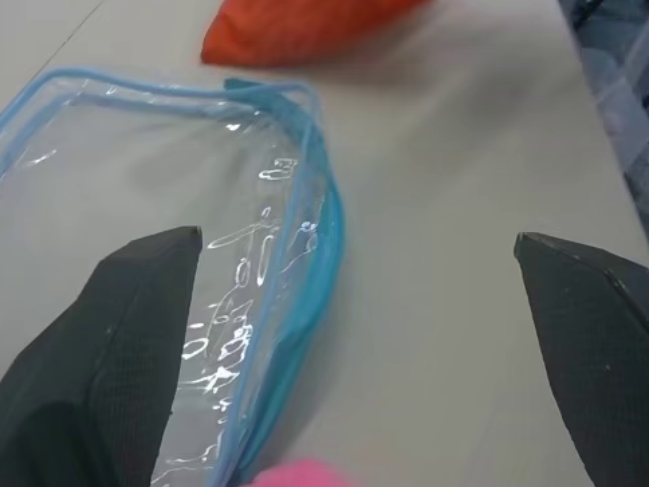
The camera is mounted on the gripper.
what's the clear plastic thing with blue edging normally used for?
It looks like a clear pouch, normally used for storing or carrying small items.
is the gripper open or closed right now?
The gripper is open, with a wide gap between its fingers.
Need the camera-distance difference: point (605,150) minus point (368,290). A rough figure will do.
7 cm
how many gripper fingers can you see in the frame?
Two gripper fingers are visible.
